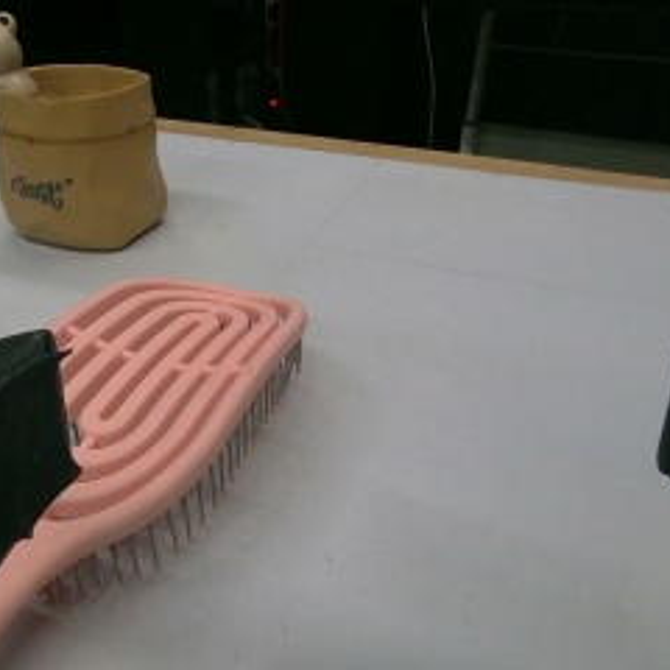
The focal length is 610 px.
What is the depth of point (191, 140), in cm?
46.9
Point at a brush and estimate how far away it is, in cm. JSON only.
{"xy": [163, 378], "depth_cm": 16.8}
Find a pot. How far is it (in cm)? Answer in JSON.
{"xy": [73, 154], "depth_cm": 27.8}
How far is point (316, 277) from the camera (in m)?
0.287
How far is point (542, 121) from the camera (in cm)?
156.8
